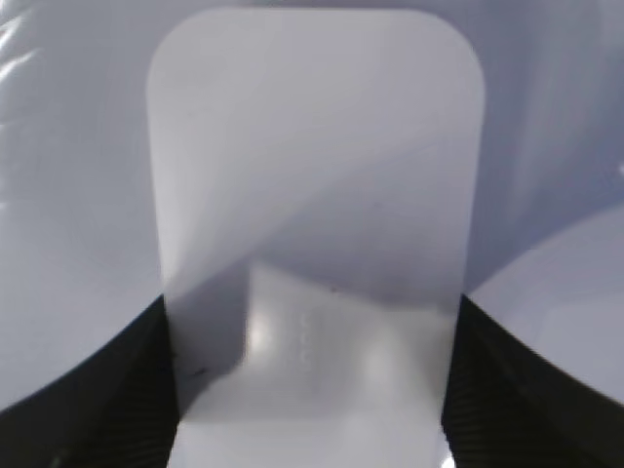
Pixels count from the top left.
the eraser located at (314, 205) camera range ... 9 centimetres
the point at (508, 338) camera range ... 9 centimetres
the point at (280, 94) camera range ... 9 centimetres
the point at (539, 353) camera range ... 13 centimetres
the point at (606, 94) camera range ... 10 centimetres
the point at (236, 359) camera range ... 11 centimetres
